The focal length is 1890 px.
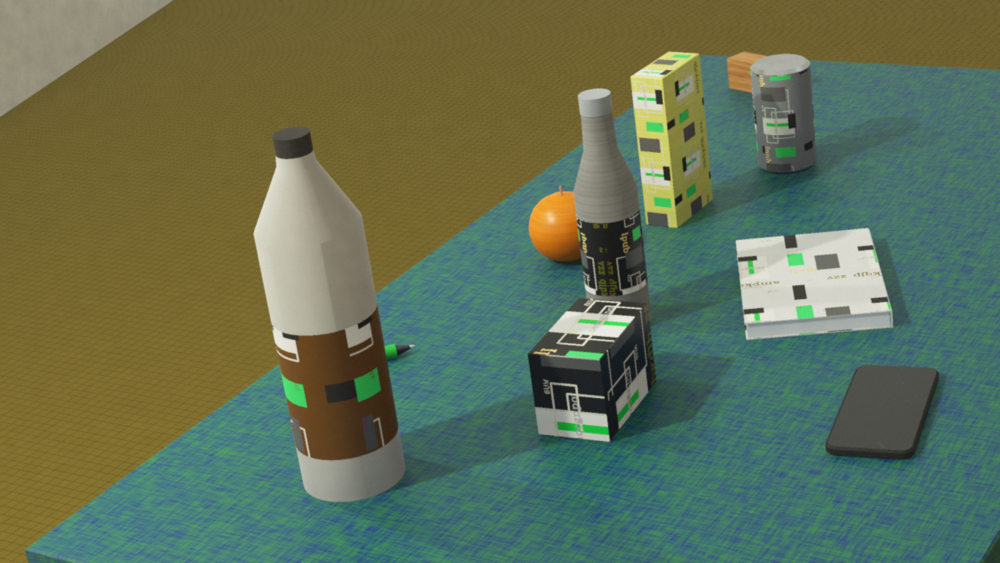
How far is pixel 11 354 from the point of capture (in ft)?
11.756

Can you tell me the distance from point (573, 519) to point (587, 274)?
0.350 m

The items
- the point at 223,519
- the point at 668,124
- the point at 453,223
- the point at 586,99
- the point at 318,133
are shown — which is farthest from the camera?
the point at 318,133

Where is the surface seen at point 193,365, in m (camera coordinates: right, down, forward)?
(-0.555, 0.152, 3.428)

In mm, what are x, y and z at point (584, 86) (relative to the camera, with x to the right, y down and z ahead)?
(206, -476, 4606)

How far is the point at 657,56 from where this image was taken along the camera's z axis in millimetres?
4743

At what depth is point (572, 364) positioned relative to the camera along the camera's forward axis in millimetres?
1591

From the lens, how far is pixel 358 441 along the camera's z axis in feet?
5.101

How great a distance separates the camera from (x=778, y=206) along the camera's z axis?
203.4 cm

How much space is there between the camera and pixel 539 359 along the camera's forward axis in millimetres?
1603

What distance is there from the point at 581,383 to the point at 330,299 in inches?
9.23

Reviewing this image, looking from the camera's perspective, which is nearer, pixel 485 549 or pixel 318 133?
pixel 485 549

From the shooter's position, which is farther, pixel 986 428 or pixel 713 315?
pixel 713 315

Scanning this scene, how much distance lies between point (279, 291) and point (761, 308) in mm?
496

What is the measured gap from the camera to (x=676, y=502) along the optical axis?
150.5 cm

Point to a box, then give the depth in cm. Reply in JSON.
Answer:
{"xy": [672, 138], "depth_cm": 198.3}

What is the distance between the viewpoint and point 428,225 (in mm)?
3903

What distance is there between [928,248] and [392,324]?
0.541m
